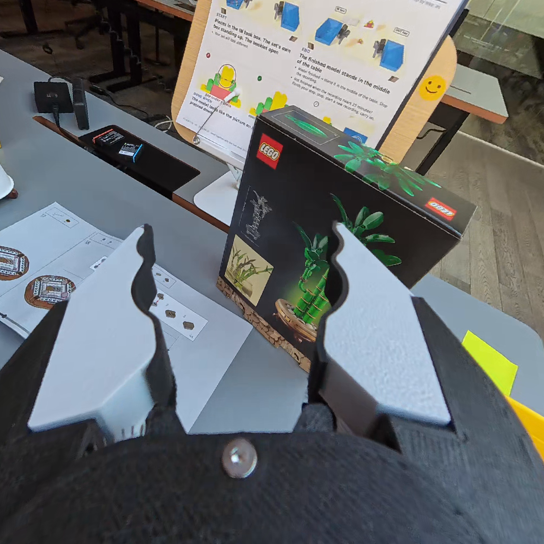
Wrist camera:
1. If I'm looking through this camera, how far away is the spot at 308,470?
About 2.1 in.
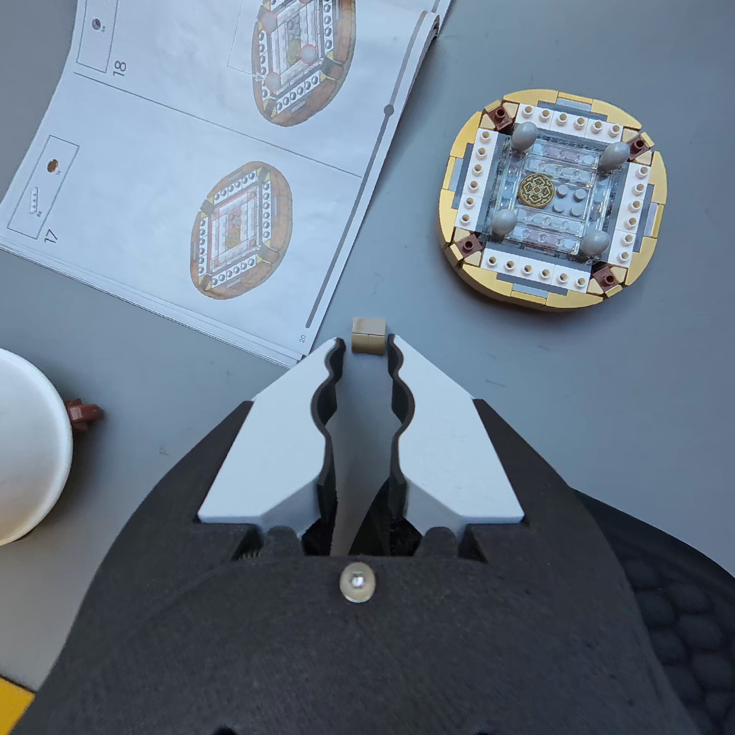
2. If I'm looking through this camera, how far away is the spot at 312,158?
About 6.2 in.
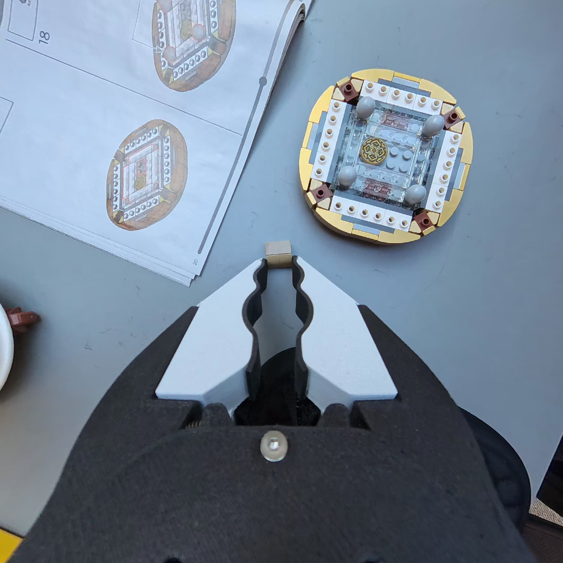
3. If I'm looking through this camera, how far away is the spot at 345,74?
About 6.2 in.
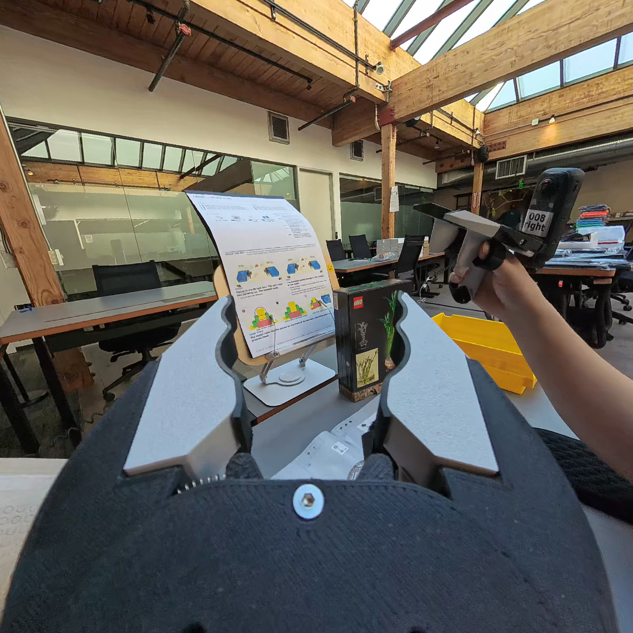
4. If I'm looking through this camera, how far away is the spot at 12,129?
About 108.7 in.
